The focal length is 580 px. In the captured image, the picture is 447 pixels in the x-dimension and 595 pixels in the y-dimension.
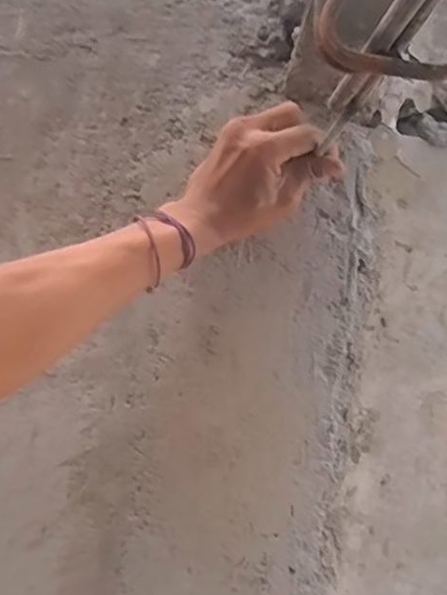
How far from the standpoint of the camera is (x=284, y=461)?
48.9 cm

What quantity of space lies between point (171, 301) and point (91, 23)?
9.29 inches

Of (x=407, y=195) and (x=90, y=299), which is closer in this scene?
(x=90, y=299)

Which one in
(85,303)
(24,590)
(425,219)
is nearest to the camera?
(85,303)

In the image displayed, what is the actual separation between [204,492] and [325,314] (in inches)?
7.26

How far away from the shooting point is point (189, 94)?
501 millimetres

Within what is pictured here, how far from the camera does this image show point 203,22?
0.502m

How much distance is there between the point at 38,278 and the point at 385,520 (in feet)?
1.228

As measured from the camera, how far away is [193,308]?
49.4 centimetres

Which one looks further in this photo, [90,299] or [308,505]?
[308,505]

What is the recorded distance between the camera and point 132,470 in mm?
489

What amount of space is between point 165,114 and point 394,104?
0.665 ft

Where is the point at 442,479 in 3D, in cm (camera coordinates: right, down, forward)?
(21.3, 17.7, 54.1)

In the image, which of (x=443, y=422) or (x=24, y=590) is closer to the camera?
(x=24, y=590)

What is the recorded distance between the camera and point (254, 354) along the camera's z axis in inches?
19.43

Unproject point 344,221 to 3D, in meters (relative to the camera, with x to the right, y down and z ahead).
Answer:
(0.105, -0.065, 0.501)

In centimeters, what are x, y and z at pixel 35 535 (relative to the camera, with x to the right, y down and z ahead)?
(-15.5, 19.8, 48.2)

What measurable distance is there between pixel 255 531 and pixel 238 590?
5.3 cm

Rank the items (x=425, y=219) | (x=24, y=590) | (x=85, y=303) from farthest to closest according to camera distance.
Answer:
(x=425, y=219) → (x=24, y=590) → (x=85, y=303)

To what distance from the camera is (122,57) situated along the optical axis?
1.637 feet

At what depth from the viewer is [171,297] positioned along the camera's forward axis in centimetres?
49.3

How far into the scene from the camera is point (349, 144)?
19.64 inches

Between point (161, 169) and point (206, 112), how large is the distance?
61 millimetres
